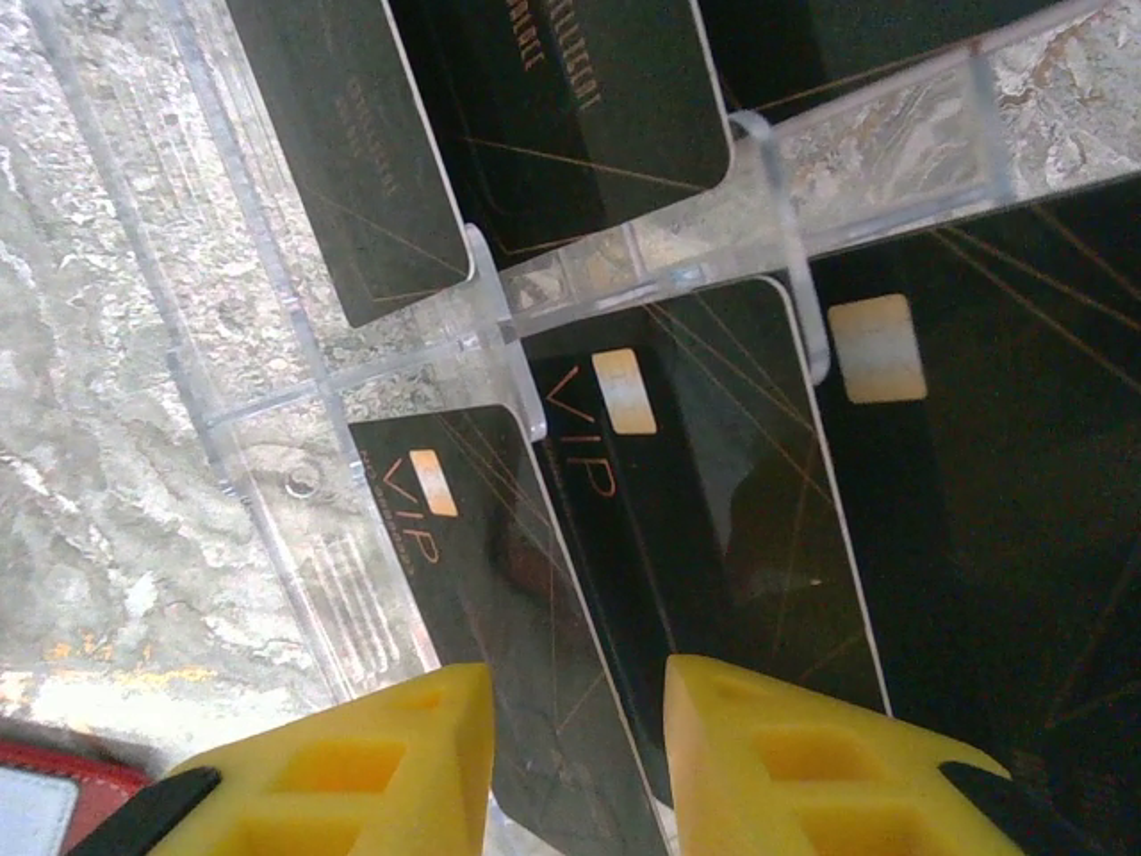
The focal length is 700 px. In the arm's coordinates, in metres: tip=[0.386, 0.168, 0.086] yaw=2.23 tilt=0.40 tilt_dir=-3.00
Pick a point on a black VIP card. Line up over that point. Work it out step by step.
Black VIP card: pixel (482, 571)
Going straight down, the gripper lands at: (573, 676)
Offset right in the picture ≈ -0.011 m
Offset up in the picture ≈ 0.011 m
Picture right, in the arm's axes = (cos(yaw), sin(yaw)) = (cos(2.23), sin(2.23)) = (-0.612, 0.790)
Picture up, in the arm's axes = (-sin(yaw), cos(yaw)) = (-0.790, -0.612)
Move = offset right × picture right + offset up × picture up = -0.011 × (-0.612, 0.790) + 0.011 × (-0.790, -0.612) = (-0.002, -0.015) m
Target = tip + move = (0.386, 0.168) + (-0.002, -0.015) = (0.384, 0.153) m
Length of the move = √((-0.002)² + (-0.015)²) = 0.015 m
Lined up before the move (within 0.02 m)? 0.015 < 0.02, so yes
